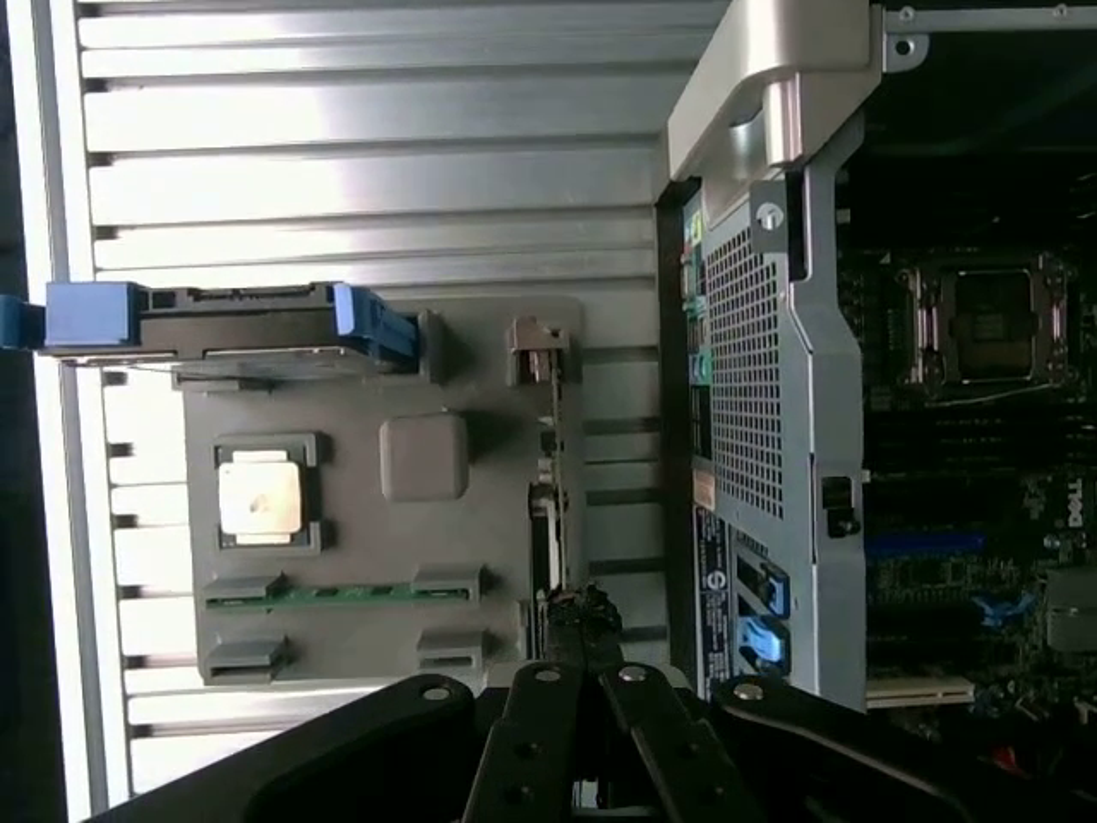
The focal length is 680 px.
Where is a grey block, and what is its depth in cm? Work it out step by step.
Position in the image: (424, 446)
Endpoints: (422, 416), (425, 501)
Span in pixels = sqrt((425 - 422)^2 + (501 - 416)^2) = 85 px
Actual span ≈ 3.0 cm
Distance from the camera = focal length * actual span / span in pixels = 680 * 3.0 / 85 = 24.0 cm
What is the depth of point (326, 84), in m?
0.37
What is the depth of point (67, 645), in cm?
37.6
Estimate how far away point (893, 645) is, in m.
0.37
